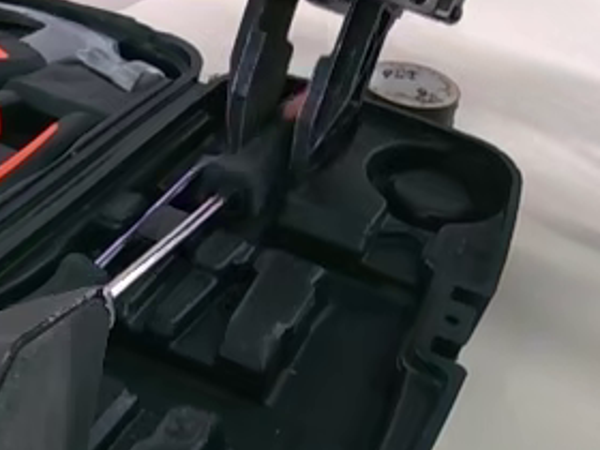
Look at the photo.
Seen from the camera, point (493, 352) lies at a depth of 11.1 in.
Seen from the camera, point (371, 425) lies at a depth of 9.1 in.
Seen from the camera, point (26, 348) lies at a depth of 3.1 in.
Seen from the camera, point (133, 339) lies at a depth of 9.6 in.
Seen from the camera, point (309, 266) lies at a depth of 10.9 in.
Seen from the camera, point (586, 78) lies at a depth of 18.1 in.
